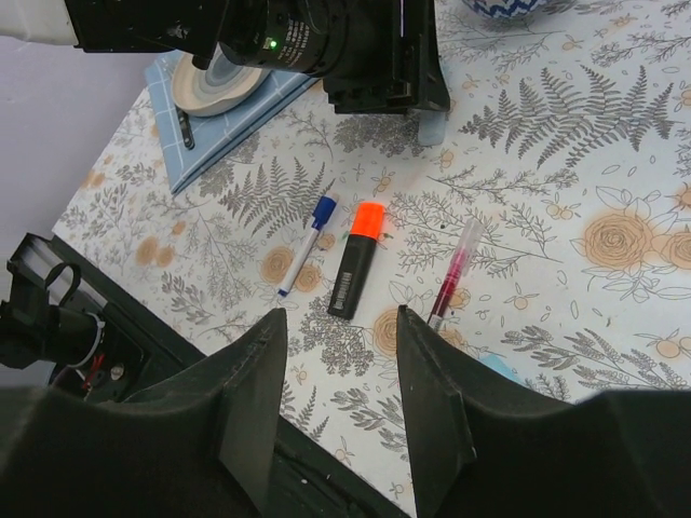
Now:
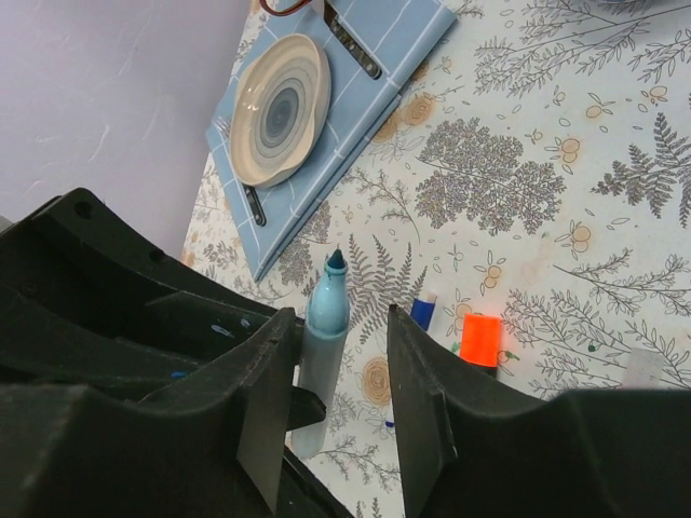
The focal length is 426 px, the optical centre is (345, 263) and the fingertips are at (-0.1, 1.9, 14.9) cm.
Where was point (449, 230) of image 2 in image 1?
[357, 153]
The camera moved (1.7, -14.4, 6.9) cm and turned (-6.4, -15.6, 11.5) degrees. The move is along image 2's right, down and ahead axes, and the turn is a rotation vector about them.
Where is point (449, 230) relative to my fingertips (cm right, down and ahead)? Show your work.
Match in image 1: (357, 153)
Lens distortion: small
Without the rotation = (357, 153) rotated by (6.4, 15.6, -11.5) degrees = (449, 83)
Disparity in y = 83 - 230 = -147 px
Pixels from centre = 83 - 263 = -180 px
Depth = (focal length × move down - pixels from centre × move ahead) / disparity = (426 × (-14.4) - (-180) × 6.9) / (-147) = (-6134.4 - (-1242)) / (-147) = -4892.4 / (-147) = 33.3 cm
Right of the camera = (x - centre x) × depth / focal length = (449 - 345) × 33.3 / 426 = 8.1 cm
Down from the camera = (y - centre y) × depth / focal length = (230 - 263) × 33.3 / 426 = -2.6 cm
From the fingertips = (right, down, depth) - fingertips = (8.1, -2.6, 33.3) - (-0.1, 1.9, 14.9) = (8.2, -4.5, 18.4) cm
Is that point where the fingertips would close? no
